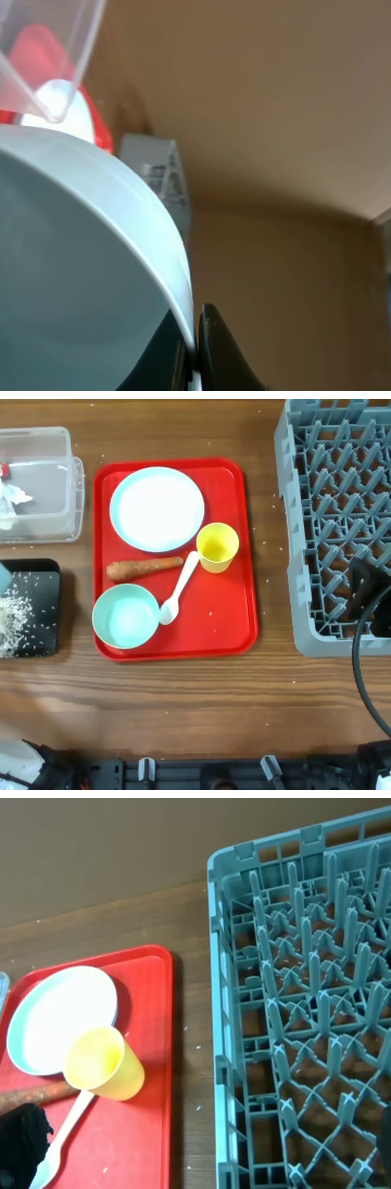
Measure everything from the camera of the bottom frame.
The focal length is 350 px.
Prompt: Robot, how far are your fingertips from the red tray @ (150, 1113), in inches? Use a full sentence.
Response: The gap between the jaw tips and the red tray @ (150, 1113) is about 14.2 in.

